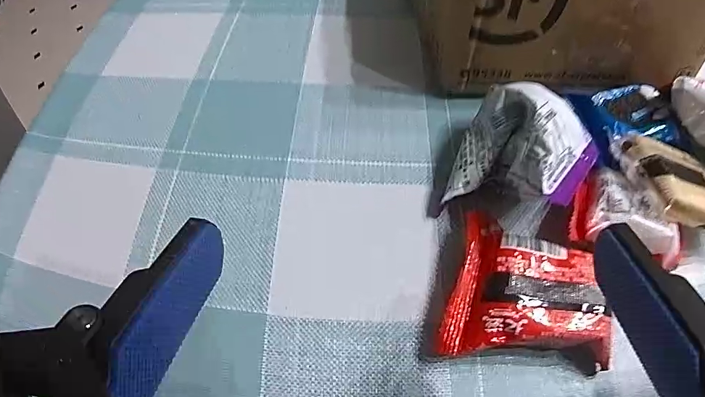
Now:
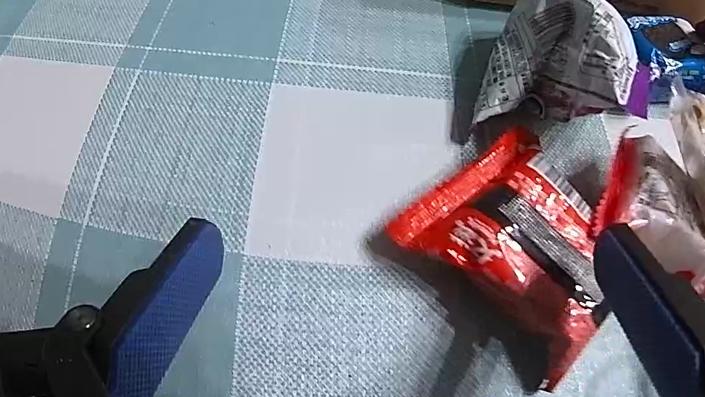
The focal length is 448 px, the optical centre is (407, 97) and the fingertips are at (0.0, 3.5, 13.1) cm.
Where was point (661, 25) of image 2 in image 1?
[624, 97]
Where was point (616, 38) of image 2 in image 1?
[555, 134]
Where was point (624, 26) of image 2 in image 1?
[569, 116]
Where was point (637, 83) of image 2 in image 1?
[576, 169]
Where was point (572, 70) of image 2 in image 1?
[517, 160]
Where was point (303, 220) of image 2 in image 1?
[312, 288]
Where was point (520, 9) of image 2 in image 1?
[485, 105]
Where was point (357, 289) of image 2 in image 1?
[353, 339]
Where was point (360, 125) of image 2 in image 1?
[356, 211]
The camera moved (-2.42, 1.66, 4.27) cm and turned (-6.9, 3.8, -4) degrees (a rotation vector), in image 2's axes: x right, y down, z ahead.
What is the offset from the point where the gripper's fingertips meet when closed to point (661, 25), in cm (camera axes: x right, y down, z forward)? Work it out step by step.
Same point in image 1: (624, 97)
Lens distortion: too large to triangulate
Estimated depth ≈ 21.9 cm
Right of the camera ≈ 14.2 cm
Down from the camera ≈ -4.0 cm
Offset = (right, down, depth) - fingertips = (14.2, -4.0, 21.9) - (0.0, 3.5, 13.1) = (14.2, -7.5, 8.8) cm
Would the fingertips close on that exact spot? no
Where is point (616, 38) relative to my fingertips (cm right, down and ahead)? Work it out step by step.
Same point in image 1: (555, 134)
Lens distortion: too large to triangulate
Estimated depth ≈ 14.8 cm
Right of the camera ≈ 7.6 cm
Down from the camera ≈ -2.1 cm
Offset = (right, down, depth) - fingertips = (7.6, -2.1, 14.8) - (0.0, 3.5, 13.1) = (7.6, -5.6, 1.7) cm
Would the fingertips close on that exact spot? no
